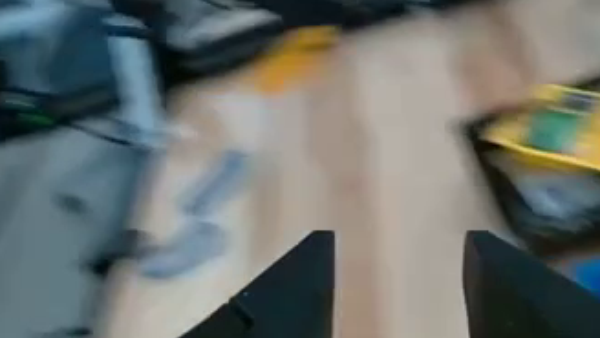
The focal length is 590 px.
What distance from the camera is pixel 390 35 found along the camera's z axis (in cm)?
64.3

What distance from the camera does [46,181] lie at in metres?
2.301

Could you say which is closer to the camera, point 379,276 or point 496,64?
point 379,276

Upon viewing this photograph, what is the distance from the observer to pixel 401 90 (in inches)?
22.15

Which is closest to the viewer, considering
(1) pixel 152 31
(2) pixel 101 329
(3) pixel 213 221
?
(2) pixel 101 329

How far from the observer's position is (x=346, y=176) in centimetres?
50.5

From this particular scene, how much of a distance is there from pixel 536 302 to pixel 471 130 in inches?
13.65

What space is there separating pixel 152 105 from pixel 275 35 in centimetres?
16.6

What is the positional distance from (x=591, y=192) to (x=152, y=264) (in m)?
0.353

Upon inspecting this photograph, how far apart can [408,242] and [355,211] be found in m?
0.058

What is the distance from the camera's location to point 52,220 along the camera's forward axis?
209.2cm

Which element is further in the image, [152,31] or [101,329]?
[152,31]

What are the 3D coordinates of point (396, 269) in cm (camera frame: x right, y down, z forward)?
(6.8, 7.1, 41.5)

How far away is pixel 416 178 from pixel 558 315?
0.406 meters

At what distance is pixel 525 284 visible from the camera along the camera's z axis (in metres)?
0.079

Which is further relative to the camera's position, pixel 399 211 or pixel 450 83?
pixel 450 83

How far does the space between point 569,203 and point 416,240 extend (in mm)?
114

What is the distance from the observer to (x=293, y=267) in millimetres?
87

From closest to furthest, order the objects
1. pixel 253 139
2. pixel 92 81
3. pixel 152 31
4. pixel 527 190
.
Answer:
1. pixel 527 190
2. pixel 253 139
3. pixel 152 31
4. pixel 92 81

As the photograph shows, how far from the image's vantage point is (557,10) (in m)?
0.562

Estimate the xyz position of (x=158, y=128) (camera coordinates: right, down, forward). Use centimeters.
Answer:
(-15.4, -4.5, 66.5)

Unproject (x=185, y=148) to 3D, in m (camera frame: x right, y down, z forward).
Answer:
(-0.118, -0.021, 0.633)

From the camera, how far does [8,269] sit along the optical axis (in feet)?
6.486
